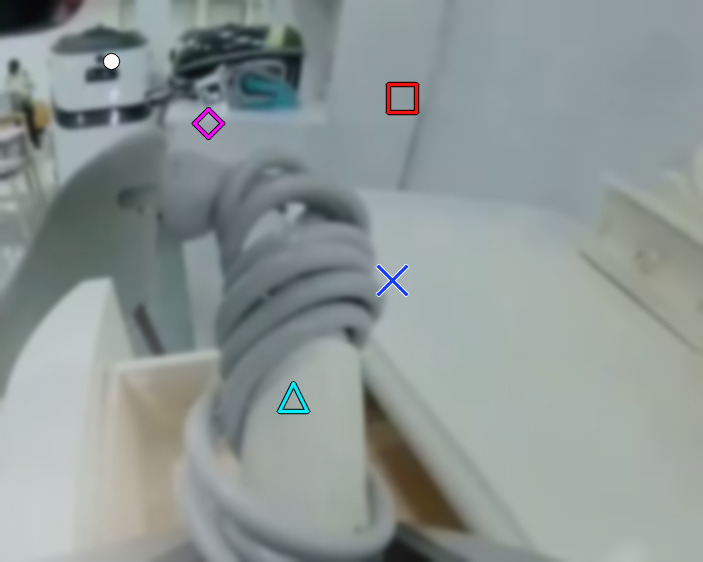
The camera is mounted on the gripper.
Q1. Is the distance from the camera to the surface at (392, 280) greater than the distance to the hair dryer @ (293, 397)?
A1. yes

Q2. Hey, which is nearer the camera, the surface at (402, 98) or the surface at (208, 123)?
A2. the surface at (208, 123)

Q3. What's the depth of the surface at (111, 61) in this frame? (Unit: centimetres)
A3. about 145.6 cm

